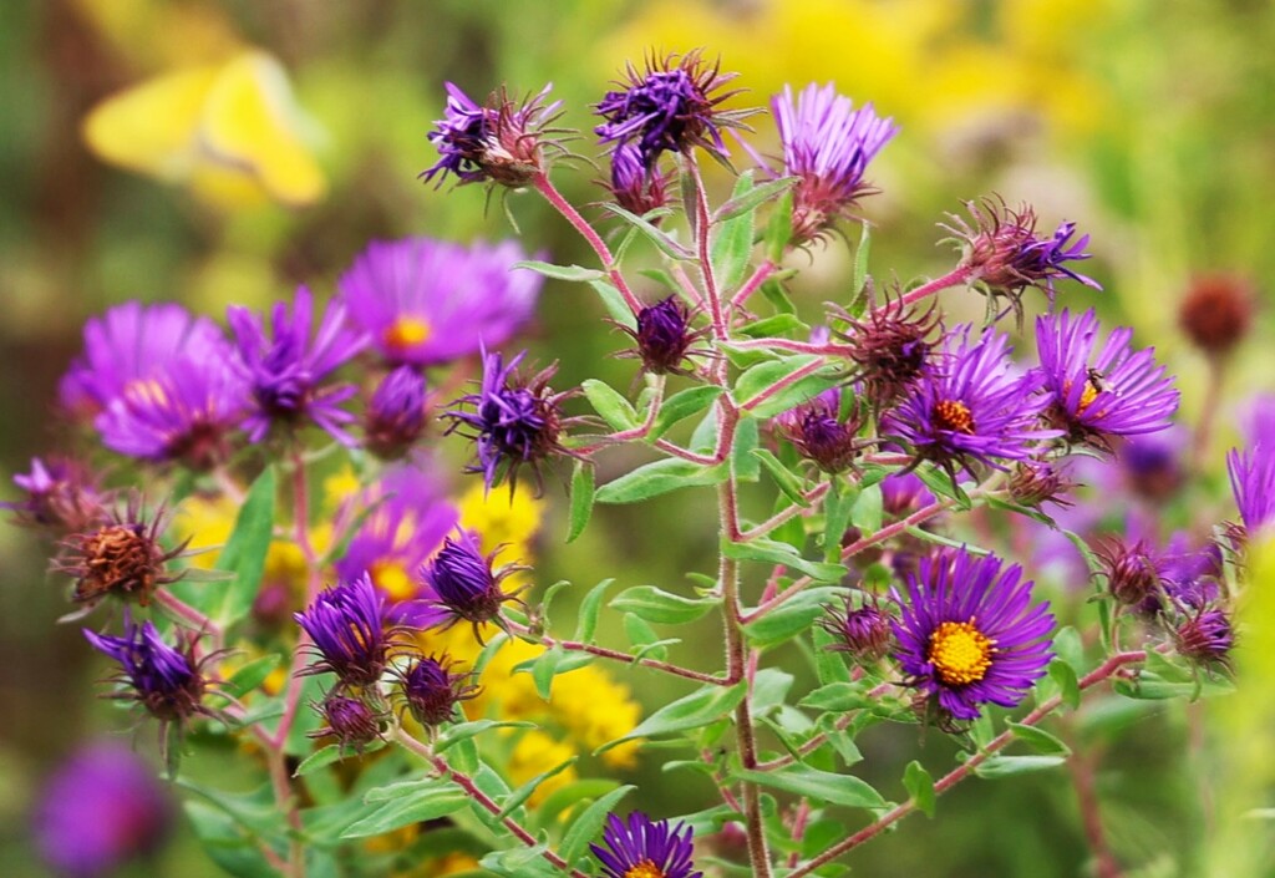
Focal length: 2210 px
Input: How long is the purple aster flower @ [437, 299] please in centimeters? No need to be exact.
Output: 4
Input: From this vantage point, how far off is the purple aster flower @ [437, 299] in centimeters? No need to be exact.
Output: 47
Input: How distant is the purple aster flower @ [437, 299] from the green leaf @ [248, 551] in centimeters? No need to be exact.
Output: 8
